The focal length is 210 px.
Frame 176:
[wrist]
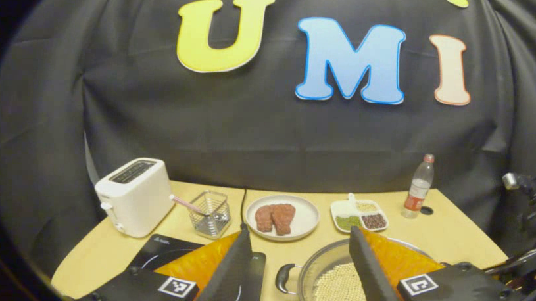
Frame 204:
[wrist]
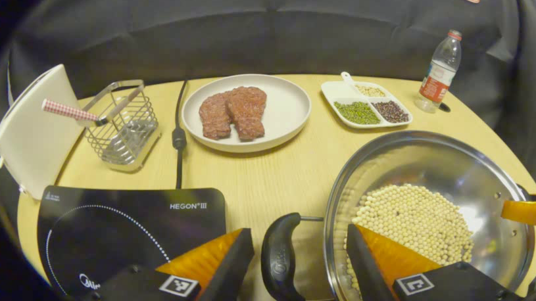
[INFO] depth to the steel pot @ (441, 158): 0.20 metres.
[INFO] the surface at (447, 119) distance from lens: 0.36 metres.
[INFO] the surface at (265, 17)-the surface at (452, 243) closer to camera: The surface at (452, 243).
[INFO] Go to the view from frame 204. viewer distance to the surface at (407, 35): 0.37 metres.
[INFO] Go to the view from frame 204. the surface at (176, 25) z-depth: 0.34 metres.
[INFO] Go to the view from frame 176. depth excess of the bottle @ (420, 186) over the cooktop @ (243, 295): 0.19 metres.
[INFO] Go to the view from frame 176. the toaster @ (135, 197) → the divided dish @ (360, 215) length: 0.65 metres.
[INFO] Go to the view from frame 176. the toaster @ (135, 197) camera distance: 0.46 metres.
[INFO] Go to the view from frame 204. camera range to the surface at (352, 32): 0.39 metres.
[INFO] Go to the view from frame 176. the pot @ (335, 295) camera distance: 0.30 metres.
